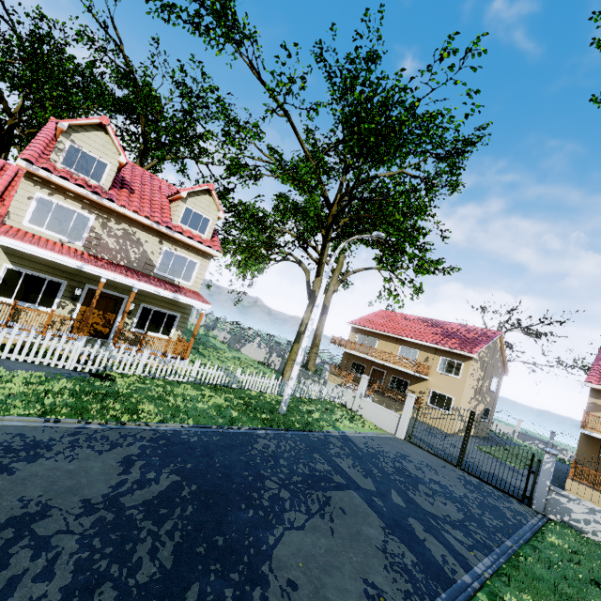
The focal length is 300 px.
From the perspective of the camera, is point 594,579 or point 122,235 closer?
point 594,579

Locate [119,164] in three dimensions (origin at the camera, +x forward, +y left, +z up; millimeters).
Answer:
(13609, 8187, 6145)

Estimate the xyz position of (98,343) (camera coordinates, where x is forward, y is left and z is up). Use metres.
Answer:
(10.79, 7.27, -1.53)

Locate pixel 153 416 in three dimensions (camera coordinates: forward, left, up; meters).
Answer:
(8.69, 4.25, -3.35)

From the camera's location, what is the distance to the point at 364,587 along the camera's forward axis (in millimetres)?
5156

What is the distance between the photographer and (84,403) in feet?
26.8

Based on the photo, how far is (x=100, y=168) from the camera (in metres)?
13.0

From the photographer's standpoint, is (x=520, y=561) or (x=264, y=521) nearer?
(x=264, y=521)

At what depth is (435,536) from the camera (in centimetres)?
760

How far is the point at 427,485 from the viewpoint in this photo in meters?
11.0

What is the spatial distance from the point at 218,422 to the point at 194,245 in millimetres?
9168

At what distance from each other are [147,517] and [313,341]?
30.7 m

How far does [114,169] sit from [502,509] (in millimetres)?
20844

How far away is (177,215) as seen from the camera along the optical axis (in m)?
15.2

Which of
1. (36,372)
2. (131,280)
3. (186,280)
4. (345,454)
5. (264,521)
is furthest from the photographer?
(186,280)

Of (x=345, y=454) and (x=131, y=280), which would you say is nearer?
(x=345, y=454)

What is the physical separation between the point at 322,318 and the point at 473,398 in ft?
55.2

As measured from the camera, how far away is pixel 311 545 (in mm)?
5754

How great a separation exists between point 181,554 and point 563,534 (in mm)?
13084

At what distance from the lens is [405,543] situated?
6871 millimetres

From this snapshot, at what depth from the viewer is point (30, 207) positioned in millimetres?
11680

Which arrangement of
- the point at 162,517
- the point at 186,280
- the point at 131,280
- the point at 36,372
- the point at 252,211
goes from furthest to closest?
the point at 252,211
the point at 186,280
the point at 131,280
the point at 36,372
the point at 162,517

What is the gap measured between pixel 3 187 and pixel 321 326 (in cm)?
2837
